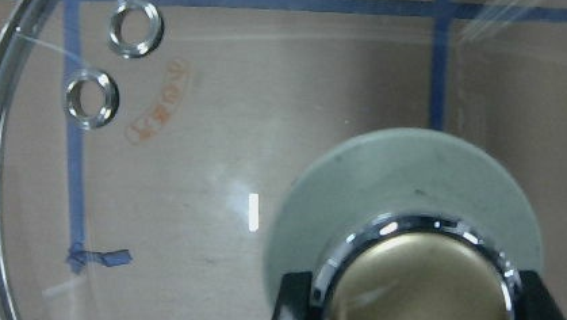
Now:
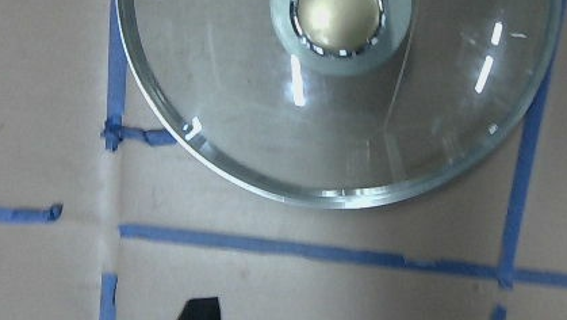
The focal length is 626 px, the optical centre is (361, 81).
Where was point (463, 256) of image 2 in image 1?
out of view
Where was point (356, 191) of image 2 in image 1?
hidden
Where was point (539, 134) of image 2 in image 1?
hidden
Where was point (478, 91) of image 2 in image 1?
hidden
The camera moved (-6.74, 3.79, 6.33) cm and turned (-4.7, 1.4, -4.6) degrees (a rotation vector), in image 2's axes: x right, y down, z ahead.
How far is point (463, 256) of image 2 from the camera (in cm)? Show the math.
In image 1: out of view, so can't triangulate
Depth ≈ 37.8 cm
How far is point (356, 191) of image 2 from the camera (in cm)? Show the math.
In image 1: hidden, so can't triangulate
Depth ≈ 36.9 cm
